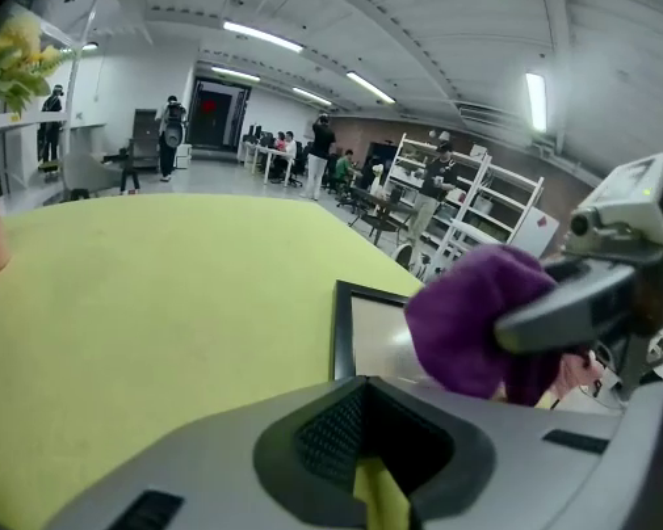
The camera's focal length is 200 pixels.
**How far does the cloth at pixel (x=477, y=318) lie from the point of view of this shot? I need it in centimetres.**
9.9cm

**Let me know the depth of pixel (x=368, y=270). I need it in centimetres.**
28.1cm

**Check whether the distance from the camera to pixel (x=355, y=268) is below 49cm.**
Yes

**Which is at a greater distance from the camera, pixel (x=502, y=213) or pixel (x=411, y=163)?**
Pixel (x=411, y=163)

